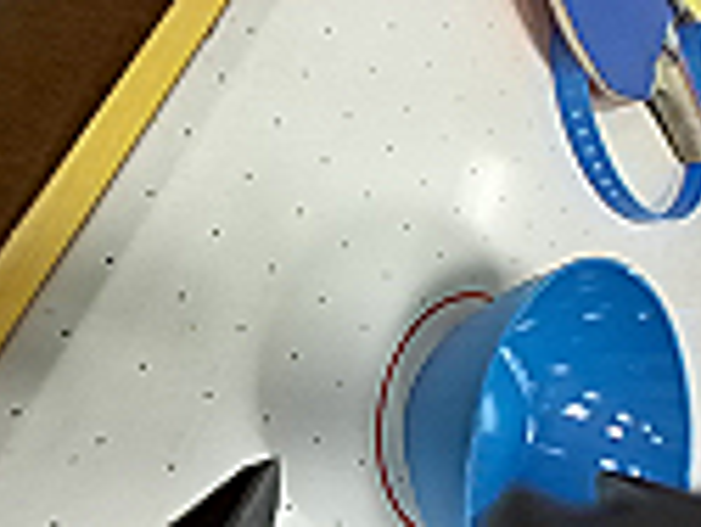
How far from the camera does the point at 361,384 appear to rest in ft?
0.720

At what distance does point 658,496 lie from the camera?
62mm

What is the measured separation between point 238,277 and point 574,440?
19.9 cm

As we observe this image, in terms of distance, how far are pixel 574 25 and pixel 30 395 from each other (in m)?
0.312

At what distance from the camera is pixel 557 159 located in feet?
1.049

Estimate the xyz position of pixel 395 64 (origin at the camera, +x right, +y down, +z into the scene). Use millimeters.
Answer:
(21, -94, 241)

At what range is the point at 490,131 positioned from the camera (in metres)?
0.281

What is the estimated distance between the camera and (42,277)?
0.451 ft

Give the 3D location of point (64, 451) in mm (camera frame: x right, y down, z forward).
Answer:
(-87, 57, 156)

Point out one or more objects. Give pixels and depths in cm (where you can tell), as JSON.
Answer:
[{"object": "bowl", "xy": [569, 406], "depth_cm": 27.1}, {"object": "thin red ring", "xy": [389, 400]}]

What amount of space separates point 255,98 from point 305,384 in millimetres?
114

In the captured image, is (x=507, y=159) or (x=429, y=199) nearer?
(x=429, y=199)

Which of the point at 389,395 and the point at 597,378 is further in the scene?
the point at 597,378

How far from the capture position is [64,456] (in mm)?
155

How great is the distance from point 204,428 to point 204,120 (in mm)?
111

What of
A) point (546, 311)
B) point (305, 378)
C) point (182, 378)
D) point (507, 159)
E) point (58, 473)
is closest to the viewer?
point (58, 473)

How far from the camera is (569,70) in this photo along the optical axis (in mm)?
306

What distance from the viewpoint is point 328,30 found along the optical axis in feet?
0.721
